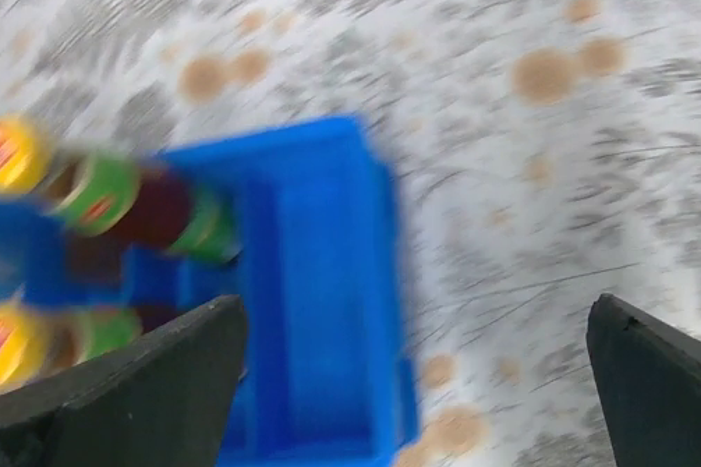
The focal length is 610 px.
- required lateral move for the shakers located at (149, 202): Left.
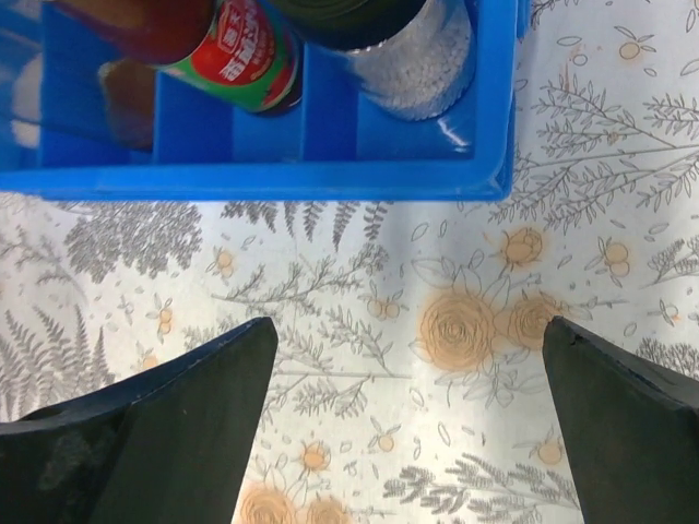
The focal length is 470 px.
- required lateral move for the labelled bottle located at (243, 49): Left.
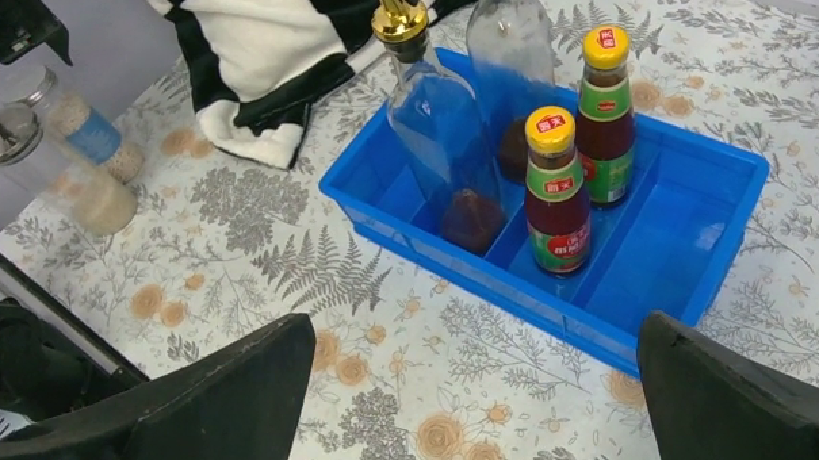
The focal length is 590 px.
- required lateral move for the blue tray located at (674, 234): Right.
